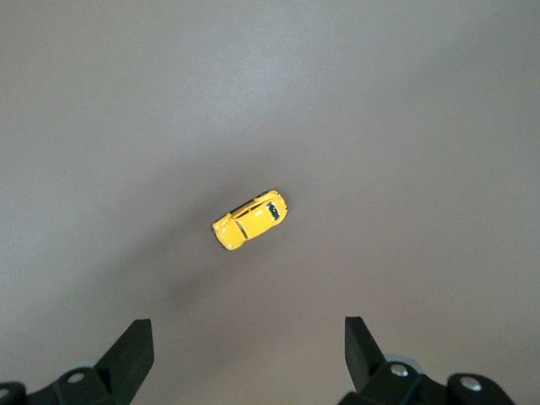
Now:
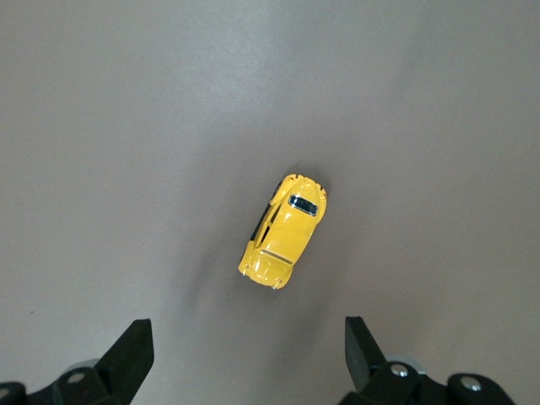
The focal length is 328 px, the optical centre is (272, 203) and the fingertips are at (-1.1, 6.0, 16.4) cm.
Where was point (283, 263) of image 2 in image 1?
[241, 235]
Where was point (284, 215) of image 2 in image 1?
[258, 211]
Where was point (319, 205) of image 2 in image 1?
[280, 216]
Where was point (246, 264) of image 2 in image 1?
[220, 224]
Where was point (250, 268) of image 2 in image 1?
[220, 228]
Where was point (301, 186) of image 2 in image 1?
[277, 200]
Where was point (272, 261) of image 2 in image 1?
[236, 230]
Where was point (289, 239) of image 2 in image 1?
[254, 225]
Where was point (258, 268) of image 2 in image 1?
[224, 231]
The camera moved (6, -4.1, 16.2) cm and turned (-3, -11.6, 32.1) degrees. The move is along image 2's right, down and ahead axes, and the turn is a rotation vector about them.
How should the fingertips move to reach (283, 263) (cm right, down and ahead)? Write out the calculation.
In image 1: (241, 235)
Lens distortion: small
With the camera's turn undone = (241, 235) rotated by (3, 11.6, -32.1) degrees = (321, 212)
Disparity in y = 212 - 263 = -51 px
Pixels from centre = 212 - 203 = 9 px
Depth = (focal length * move down - pixels from centre * move ahead) / disparity = (328 * (-4.1) - 9 * 16.2) / (-51) = (-1344.8 - 145.8) / (-51) = -1490.6 / (-51) = 29.2 cm
Right of the camera = (x - centre x) * depth / focal length = (283 - 272) * 29.2 / 328 = 1.0 cm
Down from the camera = (y - centre y) * depth / focal length = (263 - 203) * 29.2 / 328 = 5.3 cm
From the fingertips = (right, down, depth) - fingertips = (1.0, 5.3, 29.2) - (-1.1, 6.0, 16.4) = (2.1, -0.7, 12.8) cm
Between the fingers? no
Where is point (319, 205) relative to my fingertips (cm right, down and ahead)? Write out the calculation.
In image 1: (280, 216)
Lens distortion: small
With the camera's turn undone = (280, 216) rotated by (3, 11.6, -32.1) degrees = (345, 175)
Disparity in y = 175 - 205 = -30 px
Pixels from centre = 175 - 203 = -28 px
Depth = (focal length * move down - pixels from centre * move ahead) / disparity = (328 * (-4.1) - (-28) * 16.2) / (-30) = (-1344.8 - (-453.6)) / (-30) = -891.2 / (-30) = 29.7 cm
Right of the camera = (x - centre x) * depth / focal length = (319 - 272) * 29.7 / 328 = 4.3 cm
Down from the camera = (y - centre y) * depth / focal length = (205 - 203) * 29.7 / 328 = 0.2 cm
From the fingertips = (right, down, depth) - fingertips = (4.3, 0.2, 29.7) - (-1.1, 6.0, 16.4) = (5.4, -5.8, 13.3) cm
Between the fingers? no
